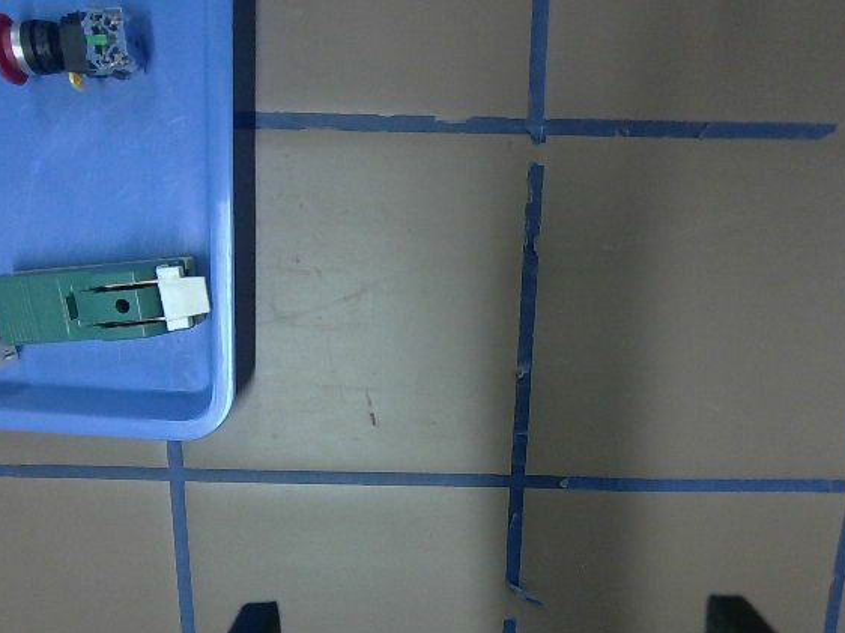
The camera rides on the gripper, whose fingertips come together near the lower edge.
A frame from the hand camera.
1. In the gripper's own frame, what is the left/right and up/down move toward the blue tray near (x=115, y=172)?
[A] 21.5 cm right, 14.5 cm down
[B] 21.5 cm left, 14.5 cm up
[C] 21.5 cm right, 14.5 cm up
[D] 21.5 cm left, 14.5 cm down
[B]
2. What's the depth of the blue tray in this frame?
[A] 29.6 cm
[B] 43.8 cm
[B]
